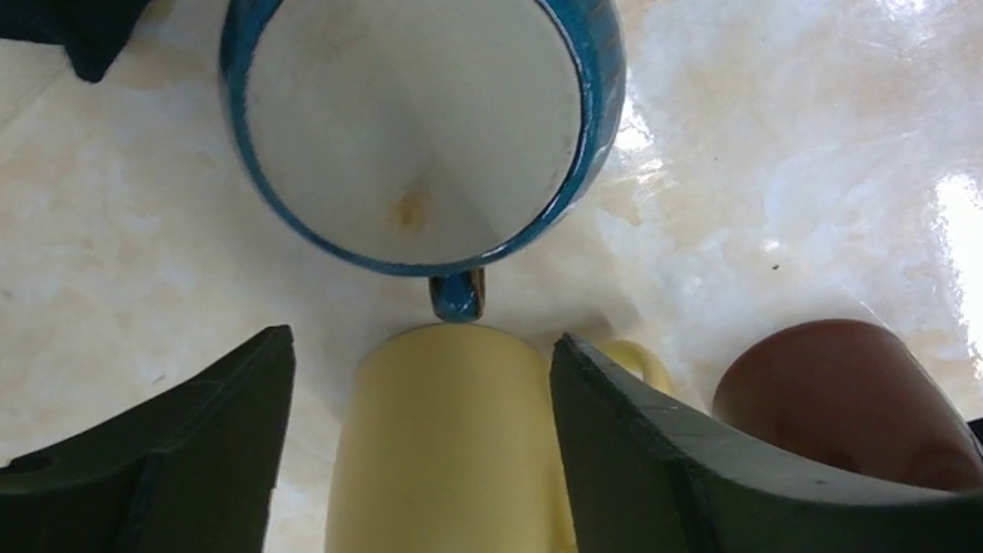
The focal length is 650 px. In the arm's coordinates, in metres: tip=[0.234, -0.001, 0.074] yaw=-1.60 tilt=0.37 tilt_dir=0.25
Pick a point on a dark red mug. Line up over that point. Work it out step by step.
Dark red mug: pixel (830, 392)
Going straight down, the gripper lands at: (424, 301)
Offset right in the image ≈ 0.121 m
Offset up in the image ≈ -0.037 m
Image right, in the arm's axes = (cos(yaw), sin(yaw)) = (cos(-1.60), sin(-1.60)) = (-0.029, -1.000)
Image up, in the arm's axes = (-sin(yaw), cos(yaw)) = (1.000, -0.029)
Move = offset right × image right + offset up × image up = 0.121 × (-0.029, -1.000) + (-0.037) × (1.000, -0.029) = (-0.041, -0.120) m
Goal = tip + move = (0.234, -0.001) + (-0.041, -0.120) = (0.193, -0.121) m
Distance to move = √((-0.041)² + (-0.120)²) = 0.127 m
Lined up to begin with (within 0.02 m)? 0.127 ≥ 0.02, so no
